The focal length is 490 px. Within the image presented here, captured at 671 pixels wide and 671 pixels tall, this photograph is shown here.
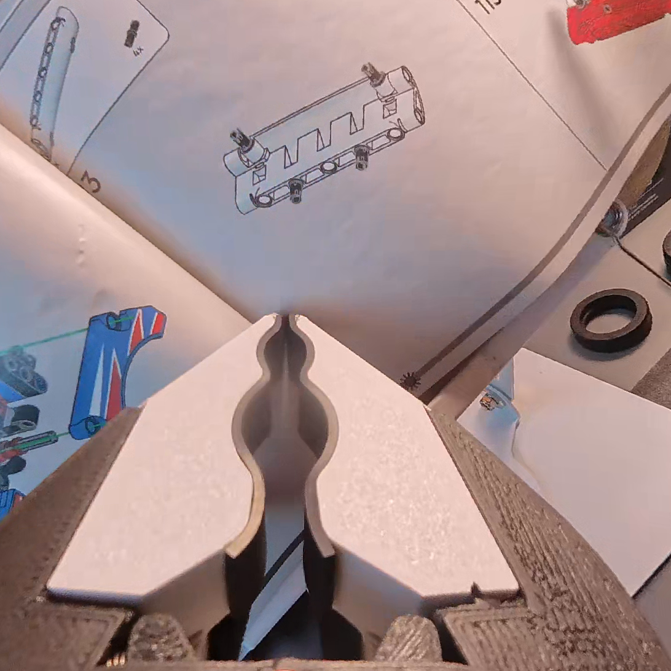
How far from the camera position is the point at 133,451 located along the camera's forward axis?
0.082 metres

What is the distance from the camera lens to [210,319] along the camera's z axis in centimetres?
14.0

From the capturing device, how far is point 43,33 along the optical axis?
134 mm

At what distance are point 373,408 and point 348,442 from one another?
1.1 centimetres

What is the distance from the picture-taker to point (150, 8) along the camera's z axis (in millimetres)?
138

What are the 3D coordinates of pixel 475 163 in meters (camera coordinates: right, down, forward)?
(0.040, -0.051, 0.157)

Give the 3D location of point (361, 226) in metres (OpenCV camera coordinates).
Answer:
(0.006, -0.032, 0.151)

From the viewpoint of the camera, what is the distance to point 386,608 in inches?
2.58

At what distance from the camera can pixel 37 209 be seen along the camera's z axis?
0.411ft

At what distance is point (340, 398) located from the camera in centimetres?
9.9

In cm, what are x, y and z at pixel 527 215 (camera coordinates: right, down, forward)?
(5.7, -3.5, 16.0)

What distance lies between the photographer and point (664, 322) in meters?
0.325

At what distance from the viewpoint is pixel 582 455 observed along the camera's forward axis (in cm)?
29.4
